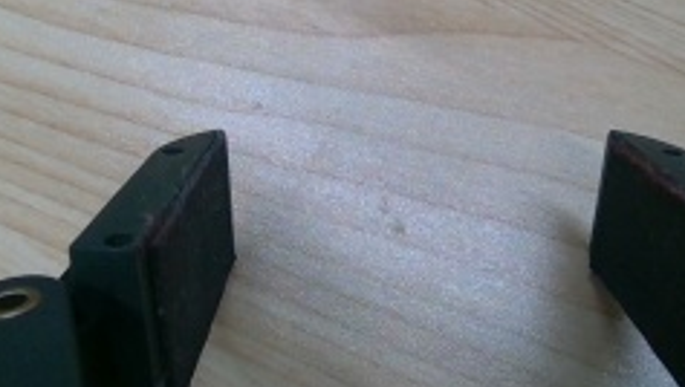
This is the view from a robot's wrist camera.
Camera distance of point (553, 252)?

The depth is 10.8 cm.

So is point (163, 119) further from the camera than 18 cm, would you say? Return a boolean.

False

Depth order question: does point (293, 50) come after point (602, 307) going away from the camera? Return a boolean.

True

Please estimate how far point (293, 50) lies from point (602, 307).

That's roughly 7.6 cm.

